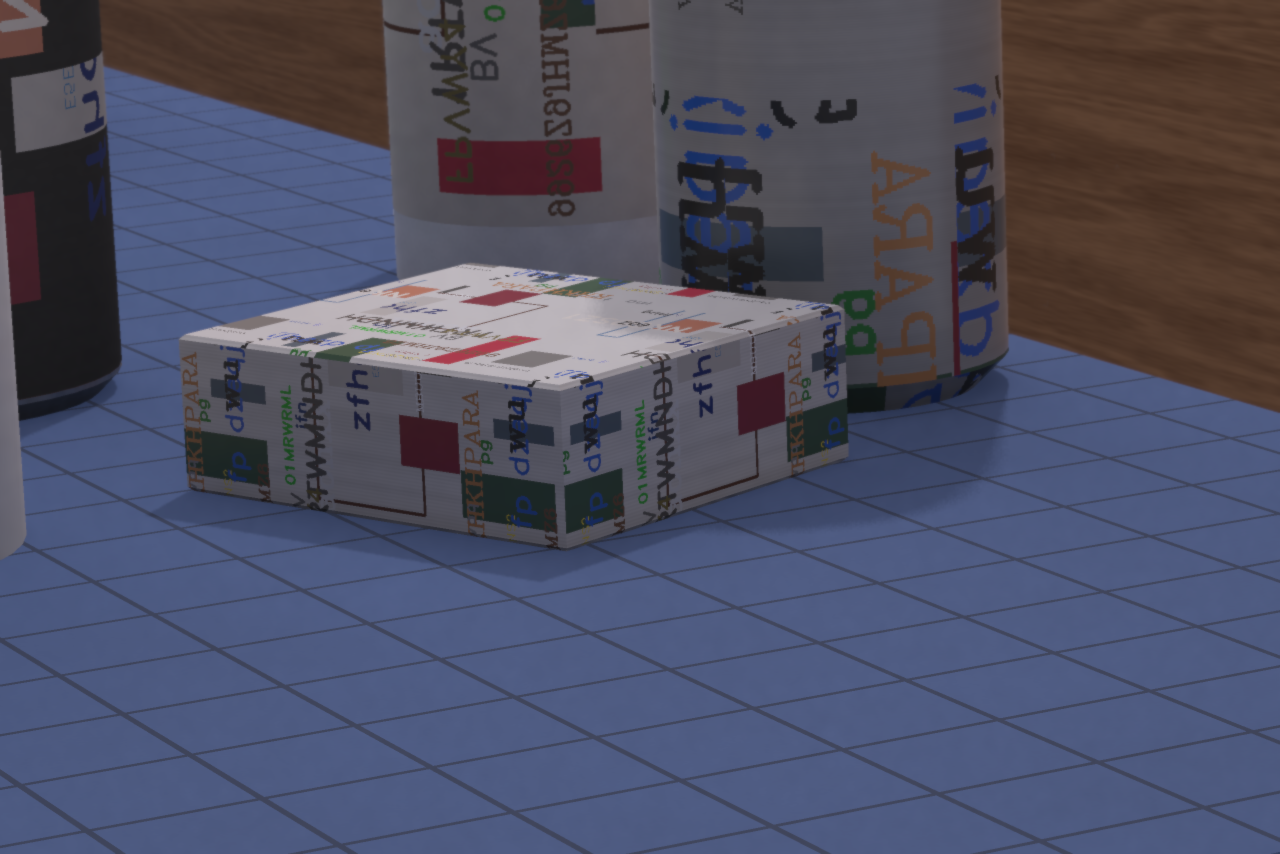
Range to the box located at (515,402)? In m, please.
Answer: about 0.787 metres
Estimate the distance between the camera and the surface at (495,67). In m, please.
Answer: about 0.993 metres
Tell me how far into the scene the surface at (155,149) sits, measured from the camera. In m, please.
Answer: about 1.216 metres
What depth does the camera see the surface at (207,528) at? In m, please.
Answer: about 0.813 metres
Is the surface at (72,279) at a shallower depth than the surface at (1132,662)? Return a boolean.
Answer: false
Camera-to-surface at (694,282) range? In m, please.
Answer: about 0.883 metres
